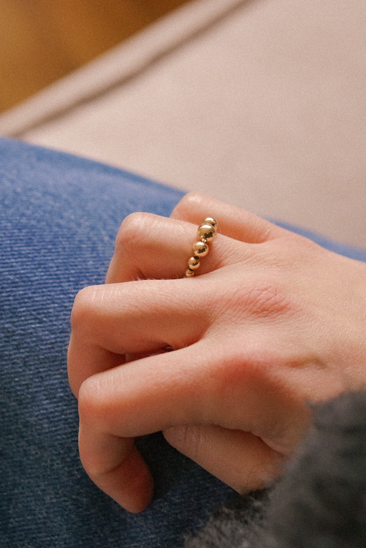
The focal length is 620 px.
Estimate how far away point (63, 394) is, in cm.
18.7
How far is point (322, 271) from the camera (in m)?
0.18
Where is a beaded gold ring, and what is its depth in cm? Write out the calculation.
Pixel: (201, 244)
Endpoints: (188, 277), (212, 217)
Span in the image = sqrt((212 - 188)^2 + (277 - 217)^2) = 65 px
True span: about 1.8 cm
Depth = focal length * true span / span in the image = 620 * 1.8 / 65 = 17.2 cm
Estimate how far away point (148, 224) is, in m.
0.17
